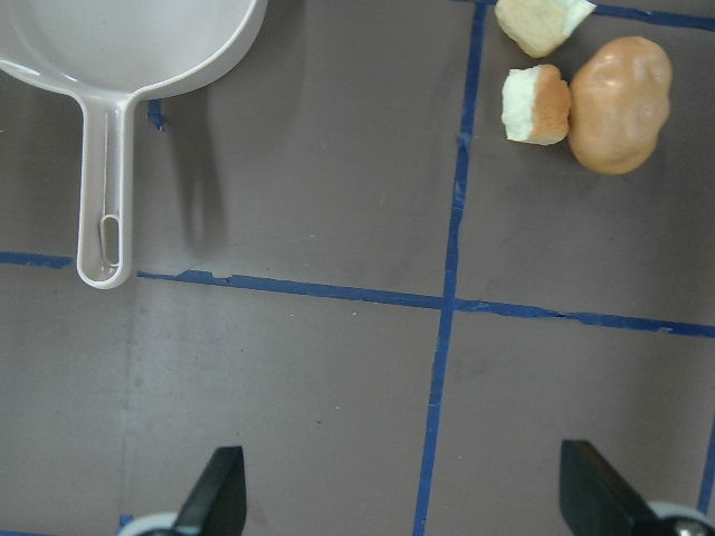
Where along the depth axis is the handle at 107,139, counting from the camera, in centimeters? 33.9
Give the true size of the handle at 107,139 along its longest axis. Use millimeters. 125
